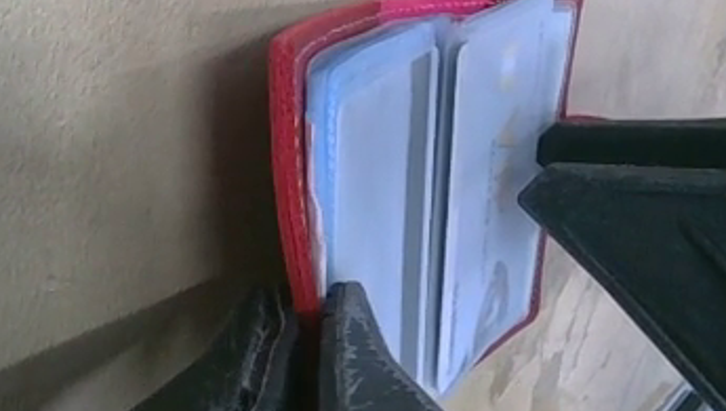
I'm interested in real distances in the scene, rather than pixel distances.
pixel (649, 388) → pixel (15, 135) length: 42.0 cm
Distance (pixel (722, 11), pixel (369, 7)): 28.1 cm
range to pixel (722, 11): 39.9 cm
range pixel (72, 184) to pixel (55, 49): 2.0 cm
